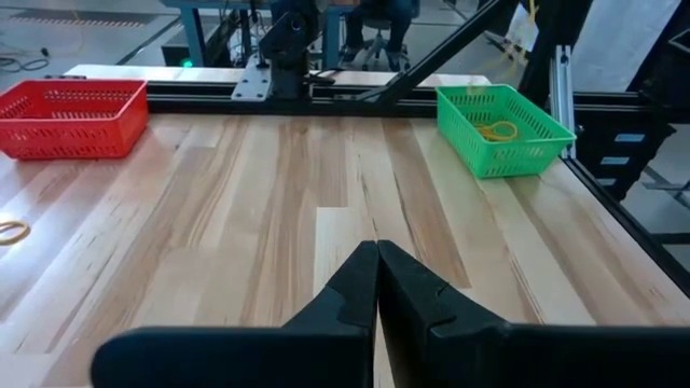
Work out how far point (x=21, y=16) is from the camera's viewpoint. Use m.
Maybe 3.703 m.

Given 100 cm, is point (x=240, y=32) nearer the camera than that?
No

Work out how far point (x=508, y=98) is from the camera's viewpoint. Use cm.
Somewhere near 48.9 cm.

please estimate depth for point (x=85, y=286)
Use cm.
Close to 27.7 cm.

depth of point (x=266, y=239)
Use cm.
Somewhere near 32.3 cm.

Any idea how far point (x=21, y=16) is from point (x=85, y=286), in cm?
It's about 513.8 cm.

